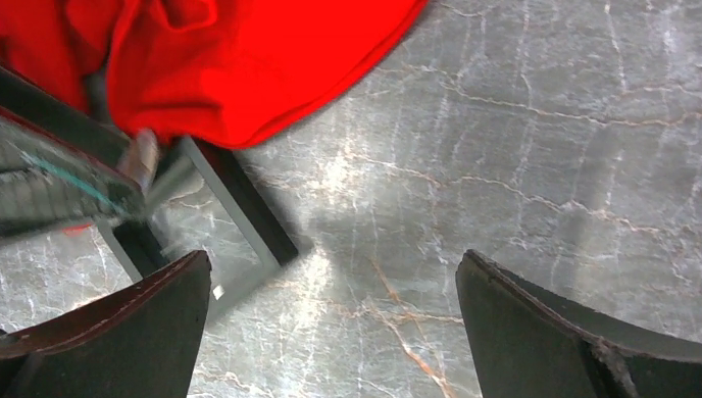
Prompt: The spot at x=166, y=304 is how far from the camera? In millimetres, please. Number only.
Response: 107

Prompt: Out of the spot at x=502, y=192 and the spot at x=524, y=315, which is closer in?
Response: spot at x=524, y=315

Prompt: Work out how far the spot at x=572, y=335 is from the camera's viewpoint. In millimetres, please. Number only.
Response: 79

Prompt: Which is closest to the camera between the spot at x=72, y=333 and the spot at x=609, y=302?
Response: spot at x=72, y=333

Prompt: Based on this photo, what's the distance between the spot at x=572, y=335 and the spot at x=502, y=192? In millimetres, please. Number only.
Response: 95

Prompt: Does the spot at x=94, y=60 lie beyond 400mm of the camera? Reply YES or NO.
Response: NO

